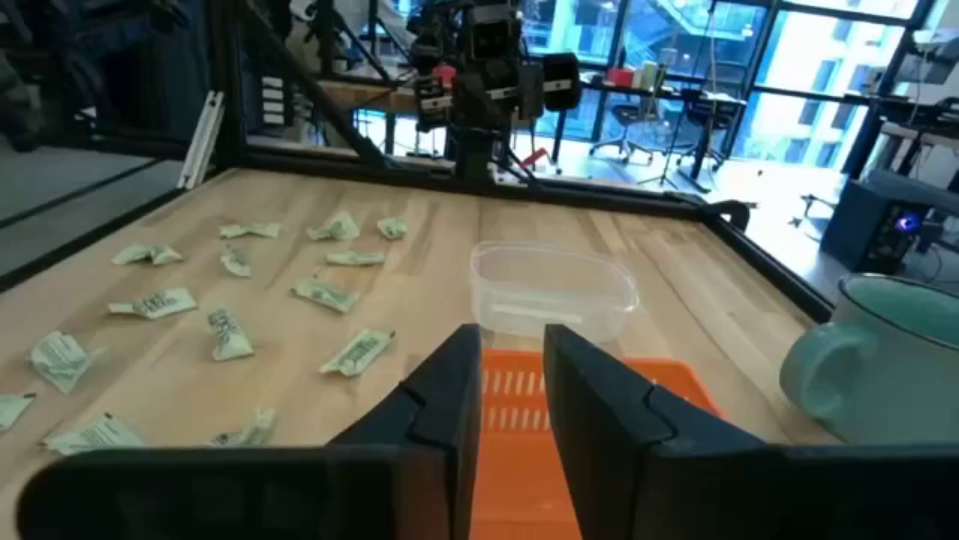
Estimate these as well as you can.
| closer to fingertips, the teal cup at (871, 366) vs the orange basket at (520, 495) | The orange basket. |
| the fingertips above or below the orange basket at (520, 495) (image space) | Above. |
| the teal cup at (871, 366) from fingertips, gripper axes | Right: 24.1 cm, then down: 11.2 cm, then forward: 17.3 cm. |
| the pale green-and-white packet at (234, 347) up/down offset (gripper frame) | Down: 11.6 cm. |
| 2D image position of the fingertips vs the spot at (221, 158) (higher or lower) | Lower. |
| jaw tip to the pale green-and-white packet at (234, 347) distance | 29.7 cm. |
